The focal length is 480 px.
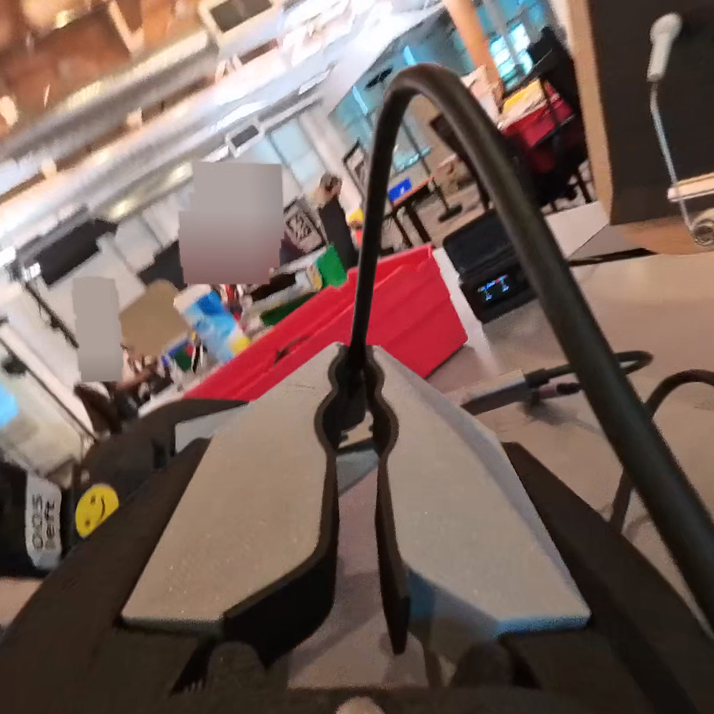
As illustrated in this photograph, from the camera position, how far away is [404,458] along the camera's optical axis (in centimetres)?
9.0

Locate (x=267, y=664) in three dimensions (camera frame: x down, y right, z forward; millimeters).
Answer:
(47, -14, 70)

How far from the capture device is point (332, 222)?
259.7cm

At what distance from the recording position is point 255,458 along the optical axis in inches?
3.52

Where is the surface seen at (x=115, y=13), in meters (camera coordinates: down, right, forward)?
(-2.800, -1.991, 4.242)

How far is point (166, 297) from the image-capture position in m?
1.89

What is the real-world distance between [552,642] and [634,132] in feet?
0.88

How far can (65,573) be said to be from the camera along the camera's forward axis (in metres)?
0.07

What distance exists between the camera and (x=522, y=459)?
0.09 m

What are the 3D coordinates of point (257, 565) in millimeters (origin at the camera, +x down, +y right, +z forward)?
(31, -15, 68)

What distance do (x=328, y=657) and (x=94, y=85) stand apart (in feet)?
16.76

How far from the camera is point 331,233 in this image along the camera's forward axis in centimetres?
264.4

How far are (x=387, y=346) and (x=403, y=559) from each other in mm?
379

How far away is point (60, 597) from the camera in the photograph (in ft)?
0.21

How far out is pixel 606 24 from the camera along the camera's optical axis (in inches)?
9.84

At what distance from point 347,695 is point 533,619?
2.7 cm
